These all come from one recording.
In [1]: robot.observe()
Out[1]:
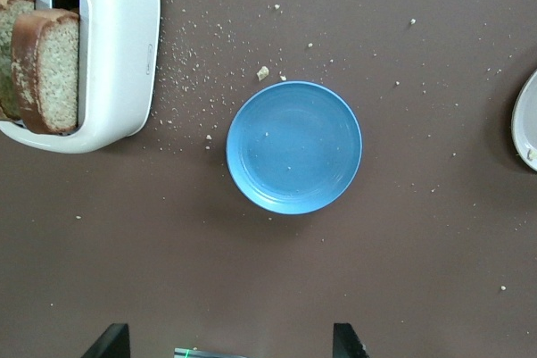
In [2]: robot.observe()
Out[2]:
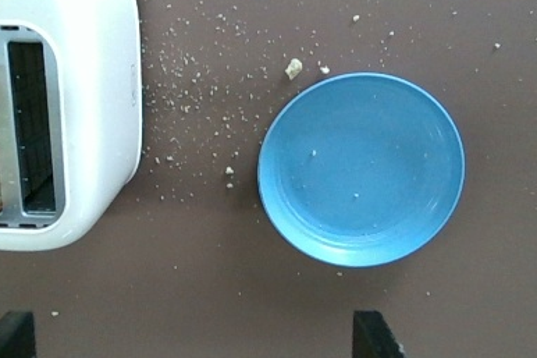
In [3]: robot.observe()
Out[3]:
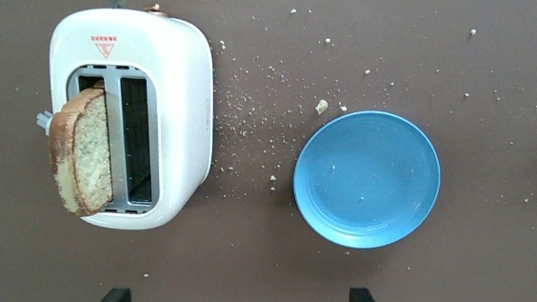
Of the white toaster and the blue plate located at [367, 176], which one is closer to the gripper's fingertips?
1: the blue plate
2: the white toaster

2

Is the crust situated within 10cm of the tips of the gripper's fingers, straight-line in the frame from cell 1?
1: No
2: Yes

1

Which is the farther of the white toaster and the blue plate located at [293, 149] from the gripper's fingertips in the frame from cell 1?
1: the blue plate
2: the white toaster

1

